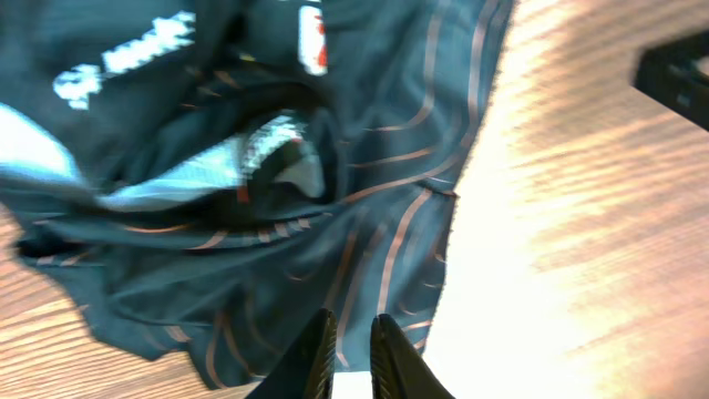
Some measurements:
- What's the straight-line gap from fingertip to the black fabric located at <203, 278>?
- Right now, the black fabric located at <203, 278> is 13.1 cm from the gripper tips.
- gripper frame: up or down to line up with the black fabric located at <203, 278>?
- In gripper coordinates, the vertical direction toward the black fabric located at <203, 278> is down.
